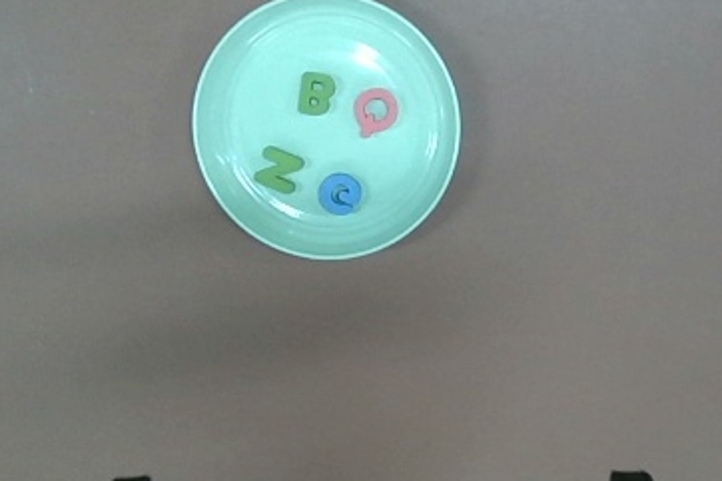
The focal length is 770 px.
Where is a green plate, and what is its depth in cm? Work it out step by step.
Location: (324, 102)
Edges: (194, 125), (459, 125)
Apparent span = 459 - 194 = 265 px
Real span: about 19.7 cm
Depth = focal length * real span / apparent span = 770 * 19.7 / 265 = 57.2 cm
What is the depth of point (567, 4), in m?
0.58
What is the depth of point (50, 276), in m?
0.62
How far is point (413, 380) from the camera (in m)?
0.63
